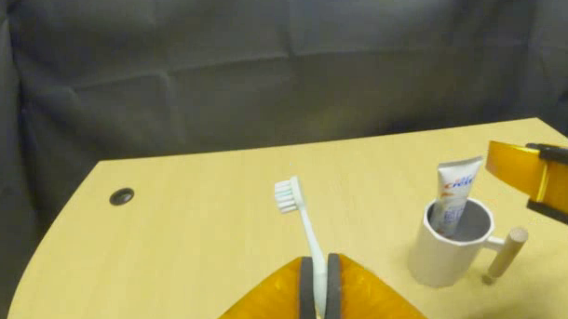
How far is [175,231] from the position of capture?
0.44m

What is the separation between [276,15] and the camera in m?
0.59

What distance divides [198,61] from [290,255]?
536 millimetres

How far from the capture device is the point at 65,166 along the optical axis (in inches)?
33.47

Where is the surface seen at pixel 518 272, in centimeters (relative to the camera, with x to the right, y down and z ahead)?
(30.2, 18.4, 27.8)

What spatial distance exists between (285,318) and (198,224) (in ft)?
1.31

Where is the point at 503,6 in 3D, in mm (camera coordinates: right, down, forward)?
(571, -456, 525)

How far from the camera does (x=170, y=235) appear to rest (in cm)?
43.5

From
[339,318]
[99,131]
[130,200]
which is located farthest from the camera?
[99,131]

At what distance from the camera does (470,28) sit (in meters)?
0.57

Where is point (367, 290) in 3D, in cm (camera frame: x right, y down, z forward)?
(2.9, 5.6, 9.8)

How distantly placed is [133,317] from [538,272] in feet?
1.77

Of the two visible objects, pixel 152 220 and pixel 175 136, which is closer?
pixel 152 220

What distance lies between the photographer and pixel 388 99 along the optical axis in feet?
2.29

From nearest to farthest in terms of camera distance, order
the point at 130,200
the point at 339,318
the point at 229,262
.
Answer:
the point at 339,318
the point at 229,262
the point at 130,200

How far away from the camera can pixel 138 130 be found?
0.77 m

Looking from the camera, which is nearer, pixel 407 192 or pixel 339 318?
pixel 339 318

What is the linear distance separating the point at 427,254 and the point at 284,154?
15.21 inches

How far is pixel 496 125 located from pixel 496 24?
0.31 metres

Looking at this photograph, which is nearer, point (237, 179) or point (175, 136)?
point (237, 179)

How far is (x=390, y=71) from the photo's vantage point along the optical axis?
65.5 centimetres

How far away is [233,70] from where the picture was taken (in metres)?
0.67

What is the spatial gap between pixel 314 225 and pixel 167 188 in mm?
297
